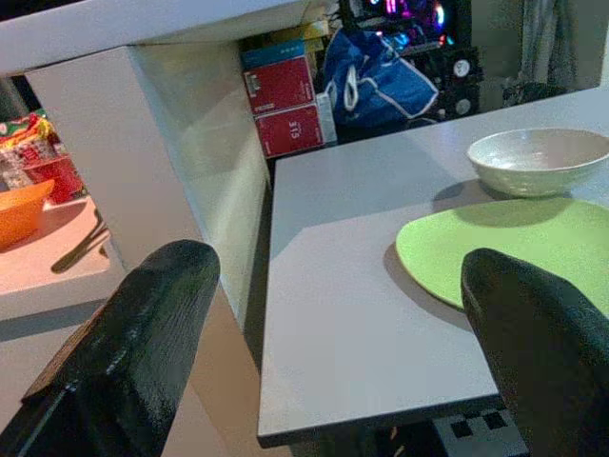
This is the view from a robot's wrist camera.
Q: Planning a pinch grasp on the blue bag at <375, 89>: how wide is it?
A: approximately 0.259m
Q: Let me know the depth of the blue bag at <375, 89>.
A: approximately 0.957m
